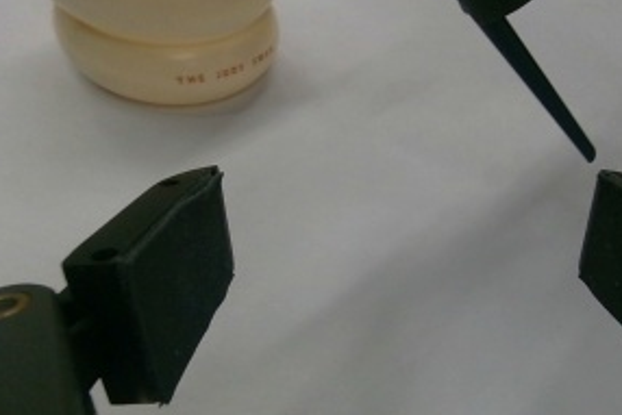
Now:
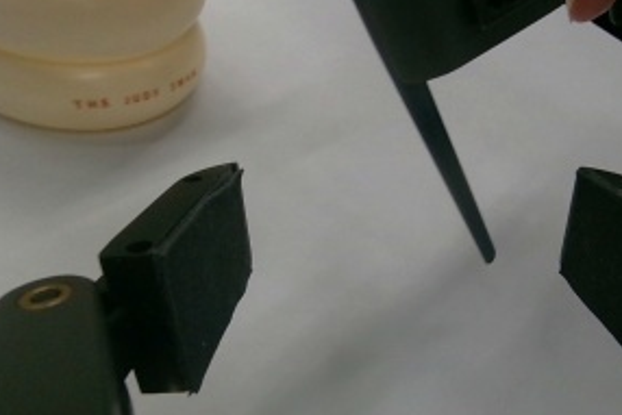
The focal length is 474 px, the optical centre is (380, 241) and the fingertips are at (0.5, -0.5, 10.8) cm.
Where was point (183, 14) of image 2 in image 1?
out of view
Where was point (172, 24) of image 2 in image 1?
[254, 5]
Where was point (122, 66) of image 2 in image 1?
[214, 45]
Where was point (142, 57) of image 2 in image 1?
[229, 36]
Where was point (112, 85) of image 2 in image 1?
[203, 63]
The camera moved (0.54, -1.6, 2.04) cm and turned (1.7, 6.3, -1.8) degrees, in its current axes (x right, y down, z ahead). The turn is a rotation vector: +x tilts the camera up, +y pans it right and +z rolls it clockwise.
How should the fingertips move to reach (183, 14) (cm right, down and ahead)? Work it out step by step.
Same point in image 1: out of view, so can't triangulate
Depth ~ 18.4 cm
Right of the camera = (x - centre x) * depth / focal length = (183 - 380) * 18.4 / 474 = -7.6 cm
Down from the camera = (y - centre y) * depth / focal length = (14 - 241) * 18.4 / 474 = -8.8 cm
Offset = (right, down, depth) - fingertips = (-7.6, -8.8, 18.4) - (0.5, -0.5, 10.8) = (-8.1, -8.3, 7.6) cm
Between the fingers? no
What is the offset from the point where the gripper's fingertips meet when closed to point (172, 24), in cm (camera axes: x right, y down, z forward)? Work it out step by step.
Same point in image 1: (254, 5)
Lens distortion: small
Without the rotation = (254, 5) rotated by (-1.7, -6.3, 1.8) degrees = (206, 10)
Parallax in x = 206 - 172 = 34 px
Pixels from centre = 206 - 380 = -174 px
Depth = (focal length * move right - pixels from centre * move ahead) / parallax = (474 * 0.54 - (-174) * 2.04) / 34 = (255.96 - (-354.96)) / 34 = 610.92 / 34 = 18.0 cm
Right of the camera = (x - centre x) * depth / focal length = (172 - 380) * 18.0 / 474 = -7.9 cm
Down from the camera = (y - centre y) * depth / focal length = (24 - 241) * 18.0 / 474 = -8.2 cm
Offset = (right, down, depth) - fingertips = (-7.9, -8.2, 18.0) - (0.5, -0.5, 10.8) = (-8.4, -7.7, 7.2) cm
Between the fingers? no
